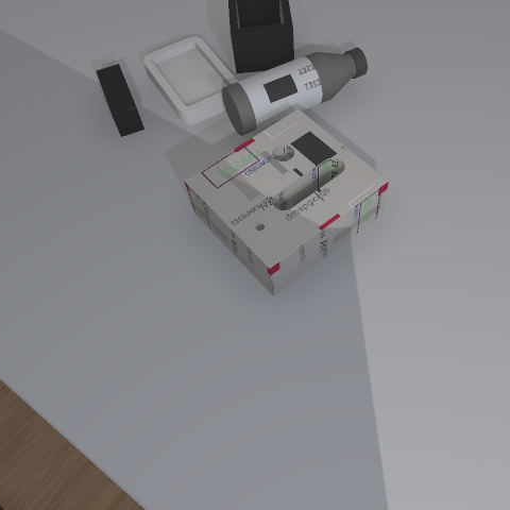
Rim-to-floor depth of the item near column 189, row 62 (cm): 1
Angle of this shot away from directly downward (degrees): 33
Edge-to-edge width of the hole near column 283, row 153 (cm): 2
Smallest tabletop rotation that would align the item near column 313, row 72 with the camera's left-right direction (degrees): 26
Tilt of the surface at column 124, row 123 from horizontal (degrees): 90
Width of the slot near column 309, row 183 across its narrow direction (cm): 2
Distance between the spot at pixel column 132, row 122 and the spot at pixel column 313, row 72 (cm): 20
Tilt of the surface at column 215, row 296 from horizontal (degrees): 0
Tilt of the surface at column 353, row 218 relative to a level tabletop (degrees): 90
